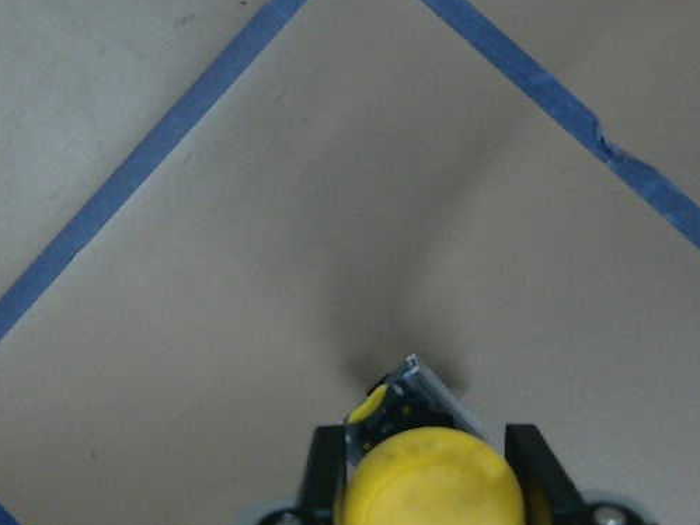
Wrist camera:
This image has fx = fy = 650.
1. I want to know the distance between the gripper fingertips and the yellow cap located at 431,504. (Unit: cm)
2.2
